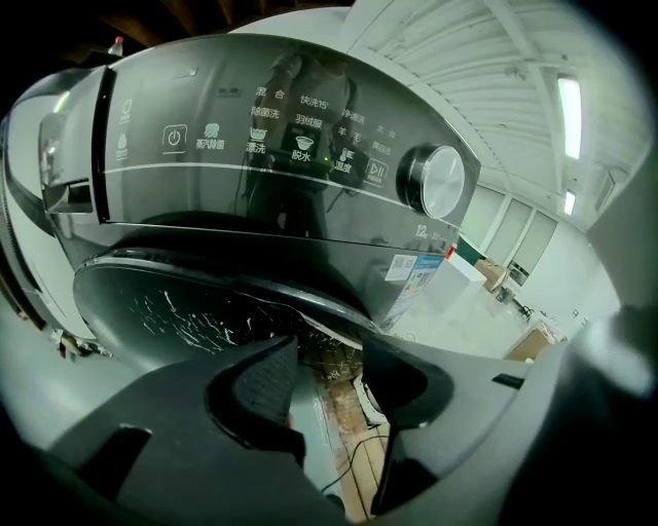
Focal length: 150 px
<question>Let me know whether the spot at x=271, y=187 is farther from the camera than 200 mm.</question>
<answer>no</answer>
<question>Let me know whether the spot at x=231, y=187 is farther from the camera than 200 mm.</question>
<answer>no</answer>
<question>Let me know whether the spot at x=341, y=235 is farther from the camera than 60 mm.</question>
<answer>yes</answer>
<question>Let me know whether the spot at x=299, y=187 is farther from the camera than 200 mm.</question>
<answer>no</answer>
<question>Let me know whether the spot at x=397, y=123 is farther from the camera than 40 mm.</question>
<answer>yes</answer>
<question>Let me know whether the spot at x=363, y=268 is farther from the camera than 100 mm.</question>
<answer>yes</answer>
